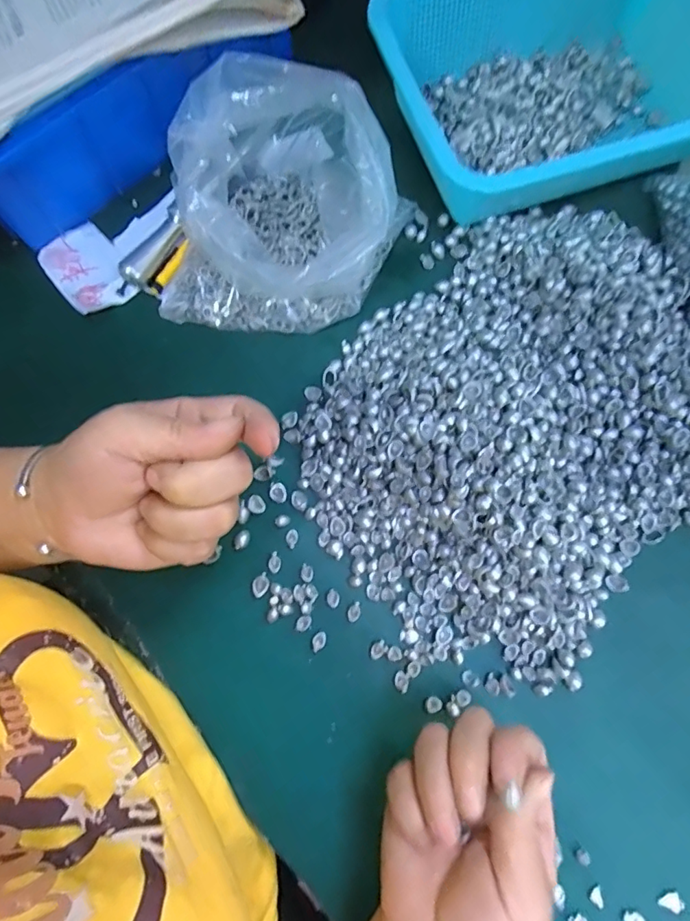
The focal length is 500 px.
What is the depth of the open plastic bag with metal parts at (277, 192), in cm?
34.0
